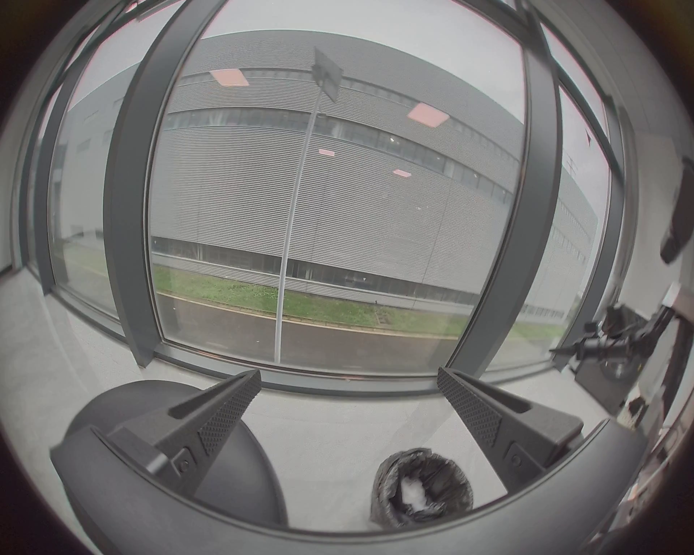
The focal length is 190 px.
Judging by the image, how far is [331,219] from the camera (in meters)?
0.56

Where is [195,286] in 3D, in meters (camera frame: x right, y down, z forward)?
(-0.567, 0.031, 0.583)

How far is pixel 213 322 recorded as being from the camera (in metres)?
0.64

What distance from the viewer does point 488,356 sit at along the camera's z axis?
0.64m

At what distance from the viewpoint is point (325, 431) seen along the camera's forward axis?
56.2 centimetres

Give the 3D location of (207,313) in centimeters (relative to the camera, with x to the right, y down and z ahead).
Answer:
(-54.6, 13.7, 62.5)

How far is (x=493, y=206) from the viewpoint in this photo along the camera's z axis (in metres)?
0.60

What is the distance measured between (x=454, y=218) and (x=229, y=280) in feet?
2.72

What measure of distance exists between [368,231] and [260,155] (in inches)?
16.36

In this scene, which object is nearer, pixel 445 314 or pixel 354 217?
pixel 354 217

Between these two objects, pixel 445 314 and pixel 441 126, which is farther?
pixel 445 314

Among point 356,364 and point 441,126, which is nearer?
point 441,126

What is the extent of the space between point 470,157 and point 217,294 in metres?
1.05

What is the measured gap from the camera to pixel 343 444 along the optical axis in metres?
0.52

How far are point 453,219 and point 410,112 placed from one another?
0.40 m

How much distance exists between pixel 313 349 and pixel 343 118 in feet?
2.71

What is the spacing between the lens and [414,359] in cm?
80.7

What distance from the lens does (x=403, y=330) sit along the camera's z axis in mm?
739

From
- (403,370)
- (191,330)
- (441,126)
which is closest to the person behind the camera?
(441,126)

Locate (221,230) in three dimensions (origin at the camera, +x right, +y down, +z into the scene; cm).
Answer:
(-41.1, -15.7, 53.3)

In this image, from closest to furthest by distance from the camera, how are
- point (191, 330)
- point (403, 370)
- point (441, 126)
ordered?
point (441, 126), point (191, 330), point (403, 370)

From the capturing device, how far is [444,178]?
54.8cm

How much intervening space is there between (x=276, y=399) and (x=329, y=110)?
1.03 metres
